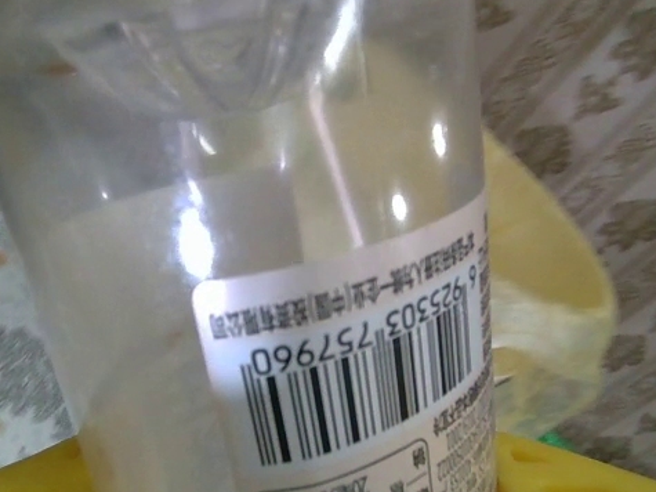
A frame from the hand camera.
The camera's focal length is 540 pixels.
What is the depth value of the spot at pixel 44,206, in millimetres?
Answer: It's roughly 60 mm from the lens.
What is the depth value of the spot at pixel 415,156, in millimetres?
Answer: It's roughly 62 mm from the lens.
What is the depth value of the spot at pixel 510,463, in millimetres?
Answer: It's roughly 77 mm from the lens.
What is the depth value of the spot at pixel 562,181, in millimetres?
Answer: It's roughly 594 mm from the lens.
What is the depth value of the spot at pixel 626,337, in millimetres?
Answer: It's roughly 700 mm from the lens.
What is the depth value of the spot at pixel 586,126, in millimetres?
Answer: It's roughly 561 mm from the lens.
